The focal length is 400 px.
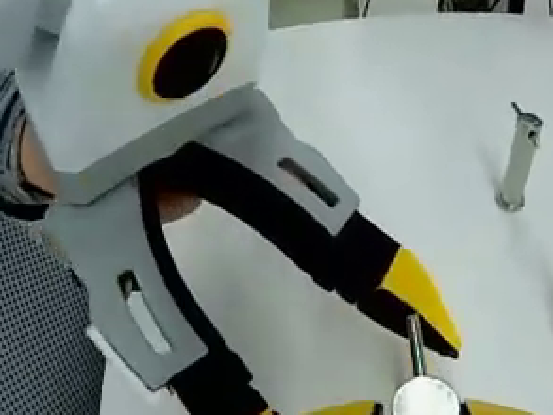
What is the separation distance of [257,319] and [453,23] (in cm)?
40.6

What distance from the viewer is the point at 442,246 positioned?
0.204 metres

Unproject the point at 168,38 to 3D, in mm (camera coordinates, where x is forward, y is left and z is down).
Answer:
(84, 27, -38)

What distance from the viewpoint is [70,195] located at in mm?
106

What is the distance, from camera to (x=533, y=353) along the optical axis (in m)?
0.148

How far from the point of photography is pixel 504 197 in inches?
8.12

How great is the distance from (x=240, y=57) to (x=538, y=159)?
225mm

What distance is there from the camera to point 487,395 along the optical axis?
0.470 ft

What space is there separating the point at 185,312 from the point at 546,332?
16.2cm

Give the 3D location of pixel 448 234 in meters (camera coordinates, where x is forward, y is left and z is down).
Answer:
(0.208, -0.095, 0.015)

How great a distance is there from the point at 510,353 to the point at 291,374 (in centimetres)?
10.4

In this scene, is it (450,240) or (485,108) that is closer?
(450,240)

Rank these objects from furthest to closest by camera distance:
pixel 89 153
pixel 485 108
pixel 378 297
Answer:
pixel 485 108 > pixel 378 297 > pixel 89 153

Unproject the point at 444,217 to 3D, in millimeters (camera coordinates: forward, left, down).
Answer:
(216, -96, 6)

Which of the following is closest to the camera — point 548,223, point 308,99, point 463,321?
point 463,321

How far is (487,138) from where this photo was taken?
25.6 cm

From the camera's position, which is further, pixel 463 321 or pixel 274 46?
pixel 274 46

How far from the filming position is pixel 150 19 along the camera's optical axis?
0.078 metres

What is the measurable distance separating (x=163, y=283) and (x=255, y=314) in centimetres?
10.0

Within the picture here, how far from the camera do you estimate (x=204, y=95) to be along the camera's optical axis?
4.50 inches

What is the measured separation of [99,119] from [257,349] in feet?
0.454

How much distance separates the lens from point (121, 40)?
7.8 centimetres

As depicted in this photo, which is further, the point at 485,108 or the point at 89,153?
the point at 485,108
